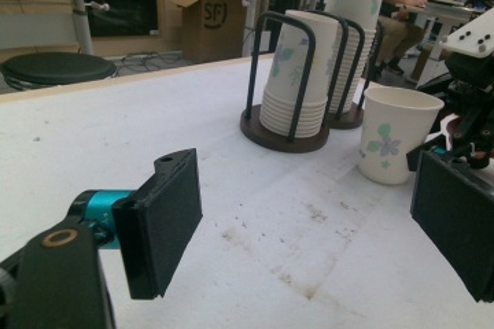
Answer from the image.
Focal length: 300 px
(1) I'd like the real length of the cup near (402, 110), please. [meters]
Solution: It's 0.099 meters long.
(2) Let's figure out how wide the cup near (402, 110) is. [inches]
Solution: Close to 2.2 inches.
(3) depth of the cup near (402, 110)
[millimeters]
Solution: That's 262 millimeters.
